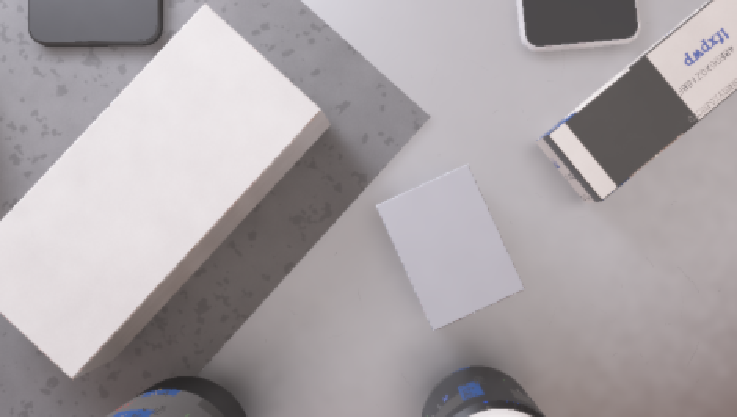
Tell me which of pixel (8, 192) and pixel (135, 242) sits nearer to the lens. Pixel (135, 242) is nearer the lens.
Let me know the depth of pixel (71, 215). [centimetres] Depth: 44.0 cm.
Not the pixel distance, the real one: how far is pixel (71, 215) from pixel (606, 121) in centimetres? approx 28.3 cm
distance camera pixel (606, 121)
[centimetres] Looks like 46.1 cm.
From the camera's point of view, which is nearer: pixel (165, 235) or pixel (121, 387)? Pixel (165, 235) is nearer.
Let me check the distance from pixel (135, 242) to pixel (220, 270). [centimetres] Around 7.5 cm.
